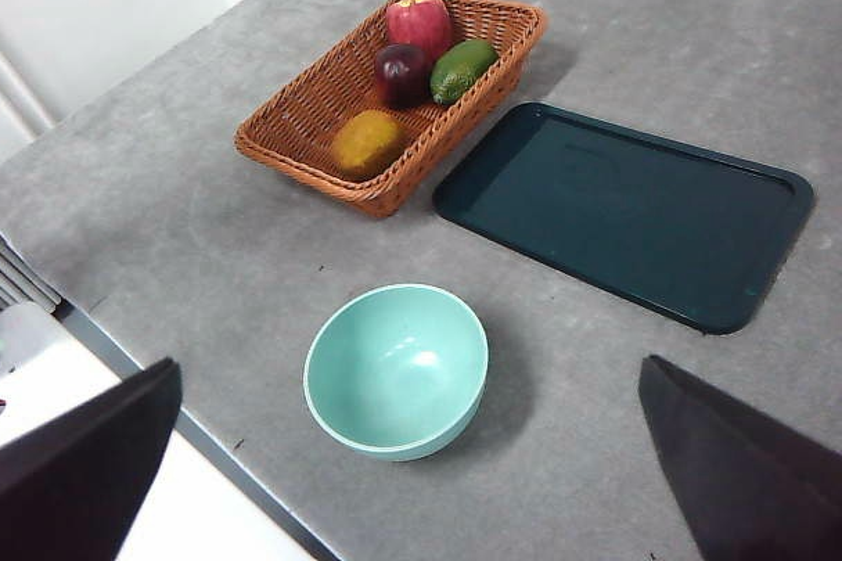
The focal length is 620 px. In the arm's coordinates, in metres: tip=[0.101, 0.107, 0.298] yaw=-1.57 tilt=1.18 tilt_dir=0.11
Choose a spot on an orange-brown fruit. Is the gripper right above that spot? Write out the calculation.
Orange-brown fruit: pixel (366, 140)
Where the gripper would land: below the picture
Gap right in the picture ~ -0.095 m
Gap up in the picture ~ 0.380 m
Picture right, in the arm's axes = (cos(yaw), sin(yaw)) = (cos(-1.57), sin(-1.57)) = (0.001, -1.000)
Picture up, in the arm's axes = (-sin(yaw), cos(yaw)) = (1.000, 0.001)
Move = gap right * picture right + gap up * picture up = -0.095 * (0.001, -1.000) + 0.380 * (1.000, 0.001) = (0.380, 0.095) m
Goal = tip + move = (0.101, 0.107) + (0.380, 0.095) = (0.481, 0.202) m
Distance to move = sqrt(0.380**2 + 0.095**2) = 0.392 m
Lined up (within 0.02 m)? 0.392 >= 0.02, so no
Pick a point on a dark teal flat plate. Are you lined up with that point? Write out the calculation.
Dark teal flat plate: pixel (628, 208)
Where the gripper would land: below the picture
Gap right in the picture ~ 0.109 m
Gap up in the picture ~ 0.302 m
Picture right, in the arm's axes = (cos(yaw), sin(yaw)) = (cos(-1.57), sin(-1.57)) = (0.001, -1.000)
Picture up, in the arm's axes = (-sin(yaw), cos(yaw)) = (1.000, 0.001)
Move = gap right * picture right + gap up * picture up = 0.109 * (0.001, -1.000) + 0.302 * (1.000, 0.001) = (0.302, -0.109) m
Goal = tip + move = (0.101, 0.107) + (0.302, -0.109) = (0.403, -0.002) m
Distance to move = sqrt(0.302**2 + (-0.109)**2) = 0.321 m
Lined up (within 0.02 m)? 0.321 >= 0.02, so no
